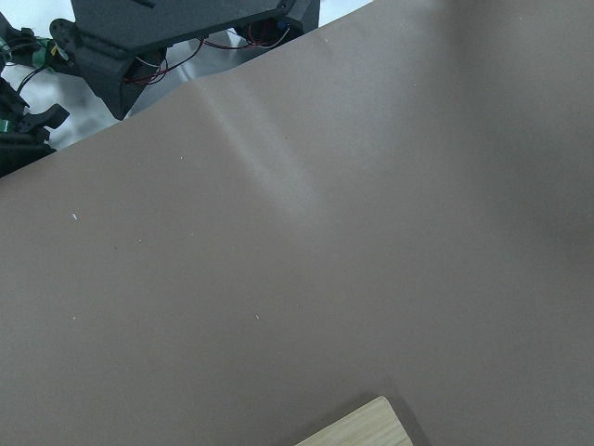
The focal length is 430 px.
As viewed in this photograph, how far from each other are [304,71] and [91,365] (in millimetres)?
343

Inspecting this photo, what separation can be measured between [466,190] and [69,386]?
38.8cm

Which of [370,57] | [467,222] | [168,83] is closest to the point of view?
[467,222]

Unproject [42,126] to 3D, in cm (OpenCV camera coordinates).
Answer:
(-30.6, -11.8, 51.6)

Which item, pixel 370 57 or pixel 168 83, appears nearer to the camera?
pixel 370 57

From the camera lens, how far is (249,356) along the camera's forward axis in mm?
362

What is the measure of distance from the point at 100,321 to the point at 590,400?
1.346ft

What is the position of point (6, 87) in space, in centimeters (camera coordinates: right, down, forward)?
(-34.5, -16.3, 50.8)

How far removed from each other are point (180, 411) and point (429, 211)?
0.275 metres

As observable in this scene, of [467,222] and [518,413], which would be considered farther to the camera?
[467,222]

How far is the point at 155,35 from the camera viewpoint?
0.429 m

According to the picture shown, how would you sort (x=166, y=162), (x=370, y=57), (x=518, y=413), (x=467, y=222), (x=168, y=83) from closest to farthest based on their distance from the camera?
1. (x=518, y=413)
2. (x=467, y=222)
3. (x=166, y=162)
4. (x=370, y=57)
5. (x=168, y=83)

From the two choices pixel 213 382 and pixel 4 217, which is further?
pixel 4 217

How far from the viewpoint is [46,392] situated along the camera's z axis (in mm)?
357

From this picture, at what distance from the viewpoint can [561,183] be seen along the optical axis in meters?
0.402

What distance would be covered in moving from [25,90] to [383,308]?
541 mm

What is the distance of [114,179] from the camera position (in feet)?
1.368

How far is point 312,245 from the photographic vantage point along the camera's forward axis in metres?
0.391

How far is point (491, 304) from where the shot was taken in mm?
369

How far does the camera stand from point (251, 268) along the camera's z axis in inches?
15.18

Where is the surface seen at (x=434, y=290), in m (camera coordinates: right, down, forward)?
(0.119, 0.056, 0.375)

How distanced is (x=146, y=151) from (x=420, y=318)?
11.87 inches

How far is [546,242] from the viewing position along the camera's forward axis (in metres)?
0.385
